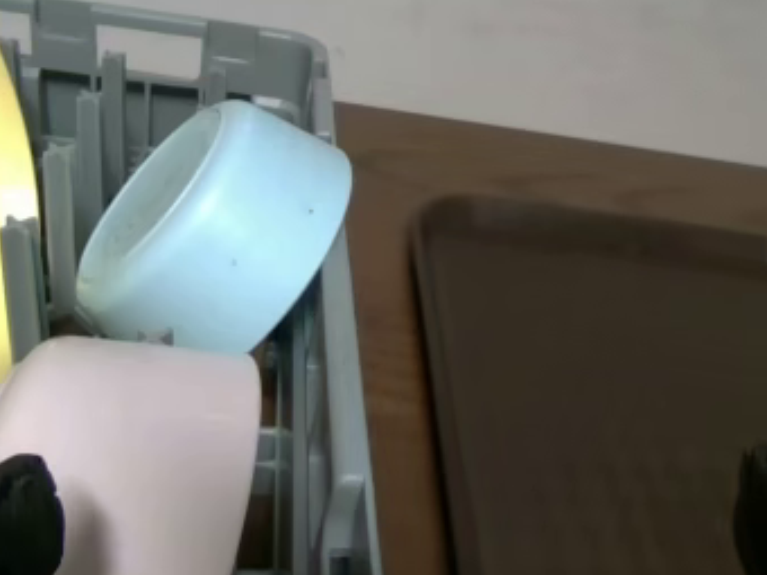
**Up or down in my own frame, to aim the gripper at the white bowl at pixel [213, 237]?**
down

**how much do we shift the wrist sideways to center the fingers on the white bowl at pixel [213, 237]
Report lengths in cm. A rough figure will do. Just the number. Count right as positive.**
-6

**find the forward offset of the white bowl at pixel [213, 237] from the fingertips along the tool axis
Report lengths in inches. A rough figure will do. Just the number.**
6

